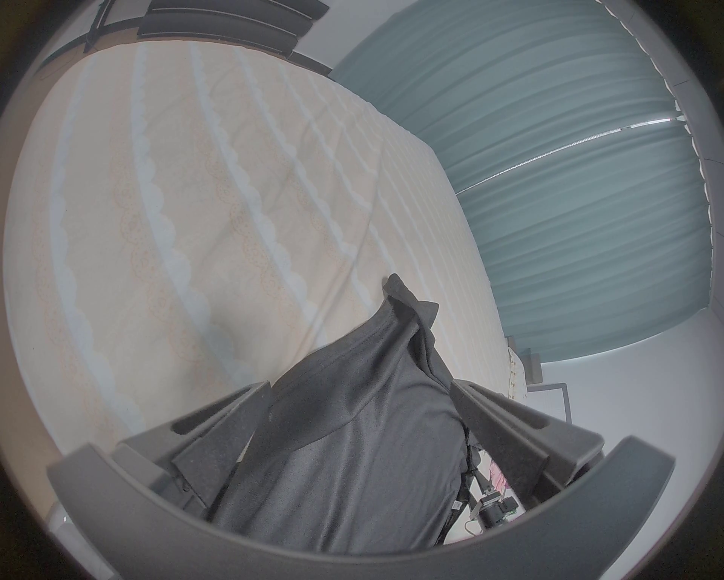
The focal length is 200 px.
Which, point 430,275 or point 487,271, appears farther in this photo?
point 487,271

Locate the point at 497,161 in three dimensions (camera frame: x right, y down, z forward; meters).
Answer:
(0.912, -0.862, 0.995)

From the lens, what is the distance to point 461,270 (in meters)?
0.583

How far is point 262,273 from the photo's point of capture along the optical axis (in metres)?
0.142

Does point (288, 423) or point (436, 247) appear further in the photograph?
point (436, 247)

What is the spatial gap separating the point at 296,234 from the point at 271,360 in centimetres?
11.1

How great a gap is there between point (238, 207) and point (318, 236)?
0.263ft

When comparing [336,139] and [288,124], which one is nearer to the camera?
[288,124]

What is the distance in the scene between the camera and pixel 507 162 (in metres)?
0.960

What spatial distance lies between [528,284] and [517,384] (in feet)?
2.449

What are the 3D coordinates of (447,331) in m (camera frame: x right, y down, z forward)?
(0.173, 0.084, 0.370)

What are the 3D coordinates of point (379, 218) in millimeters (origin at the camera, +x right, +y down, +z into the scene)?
(26, -107, 283)

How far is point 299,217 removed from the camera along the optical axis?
178 mm

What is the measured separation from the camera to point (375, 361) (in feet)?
0.616

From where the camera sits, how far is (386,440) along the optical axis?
18.7cm

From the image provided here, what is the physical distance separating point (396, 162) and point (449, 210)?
1.325ft

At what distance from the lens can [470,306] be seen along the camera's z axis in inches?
21.83

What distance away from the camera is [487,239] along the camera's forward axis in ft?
4.152

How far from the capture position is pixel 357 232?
0.765 feet

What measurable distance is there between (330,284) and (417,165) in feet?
1.970

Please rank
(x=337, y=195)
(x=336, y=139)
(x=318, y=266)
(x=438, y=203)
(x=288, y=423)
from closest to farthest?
(x=288, y=423)
(x=318, y=266)
(x=337, y=195)
(x=336, y=139)
(x=438, y=203)

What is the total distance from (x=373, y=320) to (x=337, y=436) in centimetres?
12.2

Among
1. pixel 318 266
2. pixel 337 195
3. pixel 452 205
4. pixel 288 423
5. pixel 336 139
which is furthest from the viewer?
pixel 452 205
